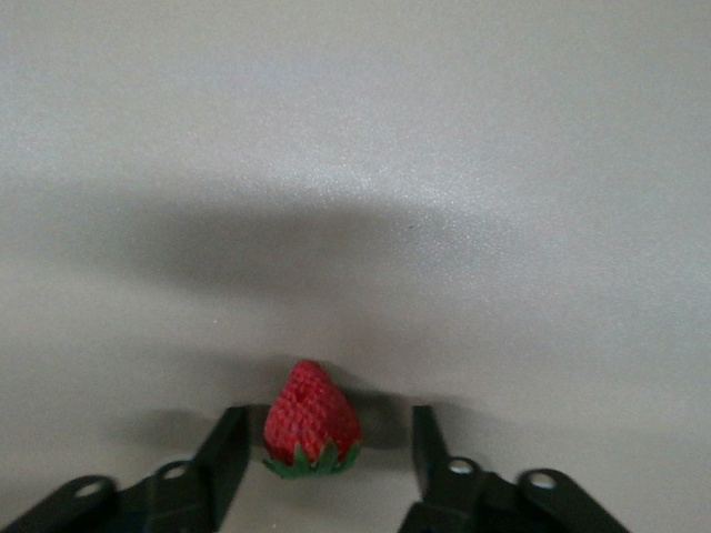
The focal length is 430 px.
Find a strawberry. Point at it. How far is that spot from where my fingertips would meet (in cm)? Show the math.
Where the fingertips would meet: at (330, 424), depth ≈ 16.4 cm
Strawberry: at (312, 420), depth ≈ 13.1 cm
Forward = object depth − fingertip depth = 13.1 − 16.4 = -3.3 cm
Right of the fingertips ≈ -0.3 cm
Down from the fingertips ≈ -1.3 cm
Total distance = √(forward² + right² + down²) = √((-3.3)² + (-0.3)² + (-1.3)²) = 3.6 cm
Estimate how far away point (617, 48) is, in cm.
13.7
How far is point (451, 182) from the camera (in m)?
0.140
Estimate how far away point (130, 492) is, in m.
0.112
